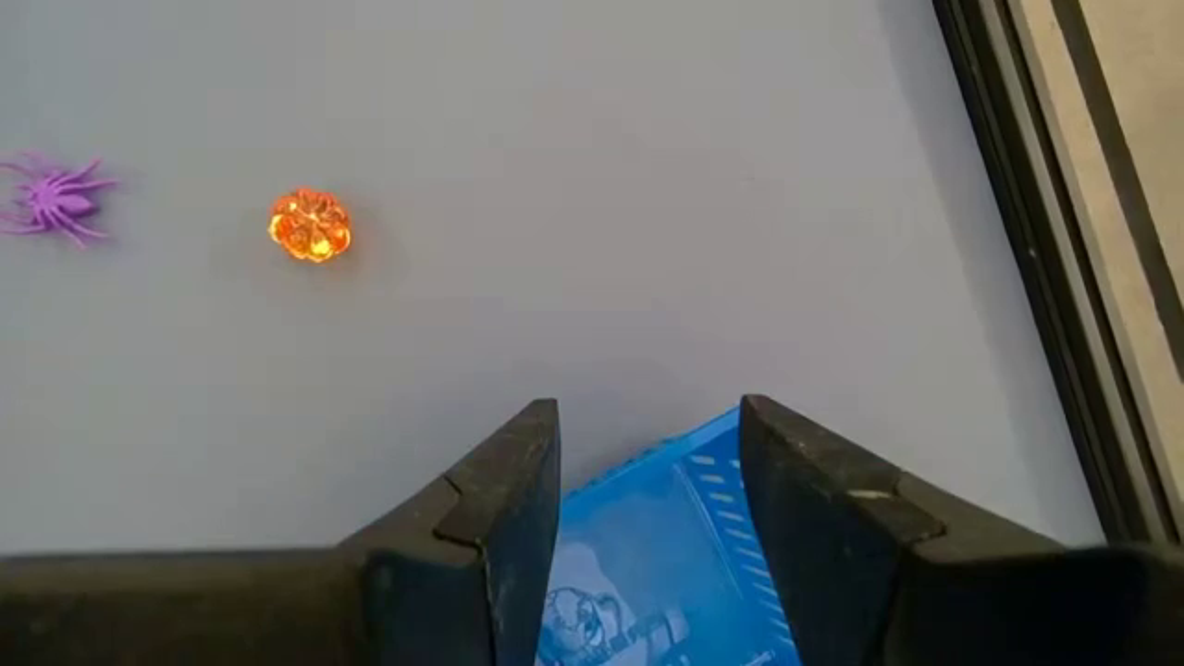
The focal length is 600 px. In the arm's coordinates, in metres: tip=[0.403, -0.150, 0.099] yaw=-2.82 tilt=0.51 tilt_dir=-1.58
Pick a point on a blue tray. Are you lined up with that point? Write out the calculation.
Blue tray: at (659, 591)
Spot straight below the gripper: (566, 419)
Gap right in the image ≈ 0.033 m
Gap up in the image ≈ -0.058 m
Image right, in the arm's axes = (cos(yaw), sin(yaw)) = (cos(-2.82), sin(-2.82)) = (-0.949, -0.316)
Image up, in the arm's axes = (-sin(yaw), cos(yaw)) = (0.316, -0.949)
Move = gap right × image right + gap up × image up = 0.033 × (-0.949, -0.316) + (-0.058) × (0.316, -0.949) = (-0.050, 0.045) m
Target = tip + move = (0.403, -0.150) + (-0.050, 0.045) = (0.353, -0.105) m
Distance to move = √((-0.050)² + 0.045²) = 0.067 m
Lined up (within 0.02 m)? 0.067 ≥ 0.02, so no
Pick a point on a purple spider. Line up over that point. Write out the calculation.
Purple spider: at (56, 204)
Spot straight below the gripper: (566, 419)
Gap right in the image ≈ -0.157 m
Gap up in the image ≈ 0.064 m
Image right, in the arm's axes = (cos(yaw), sin(yaw)) = (cos(-2.82), sin(-2.82)) = (-0.949, -0.316)
Image up, in the arm's axes = (-sin(yaw), cos(yaw)) = (0.316, -0.949)
Move = gap right × image right + gap up × image up = -0.157 × (-0.949, -0.316) + 0.064 × (0.316, -0.949) = (0.169, -0.011) m
Target = tip + move = (0.403, -0.150) + (0.169, -0.011) = (0.572, -0.161) m
Distance to move = √(0.169² + (-0.011)²) = 0.169 m
Already lined up (within 0.02 m)? 0.169 ≥ 0.02, so no
